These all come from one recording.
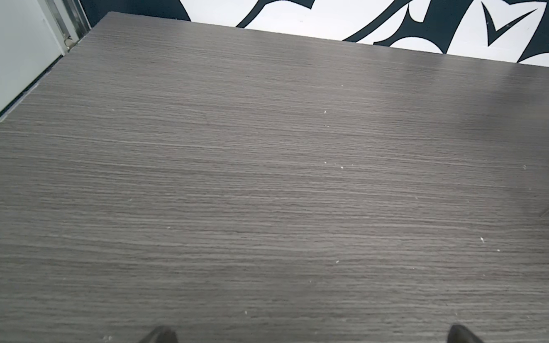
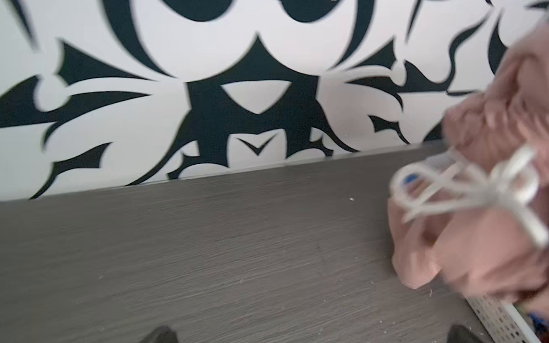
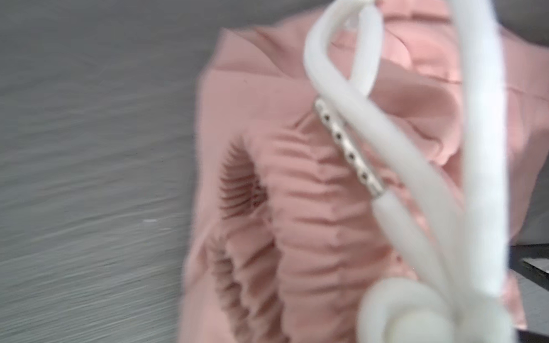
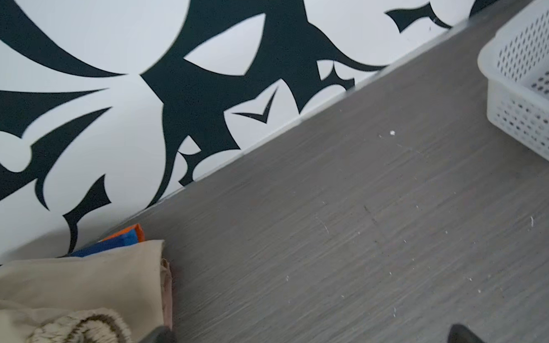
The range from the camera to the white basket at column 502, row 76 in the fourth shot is thirty-one centimetres.
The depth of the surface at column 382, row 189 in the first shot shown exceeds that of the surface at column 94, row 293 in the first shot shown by six centimetres.
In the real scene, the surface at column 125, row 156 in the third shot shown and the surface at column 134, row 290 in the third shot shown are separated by ten centimetres, point to point.
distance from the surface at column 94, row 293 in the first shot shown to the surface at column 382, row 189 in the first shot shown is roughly twenty-one centimetres
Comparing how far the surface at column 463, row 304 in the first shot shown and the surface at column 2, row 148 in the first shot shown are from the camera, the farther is the surface at column 2, row 148 in the first shot shown.
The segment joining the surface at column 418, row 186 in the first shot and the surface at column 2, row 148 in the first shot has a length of thirty-three centimetres.
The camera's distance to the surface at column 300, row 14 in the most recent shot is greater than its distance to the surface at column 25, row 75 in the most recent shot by six centimetres.
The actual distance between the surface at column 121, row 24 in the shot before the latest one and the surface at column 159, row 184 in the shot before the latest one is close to ten centimetres.
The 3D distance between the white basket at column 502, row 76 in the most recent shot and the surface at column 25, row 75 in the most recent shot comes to fifty-four centimetres.
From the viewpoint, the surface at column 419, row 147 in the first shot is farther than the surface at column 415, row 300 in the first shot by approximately ten centimetres.
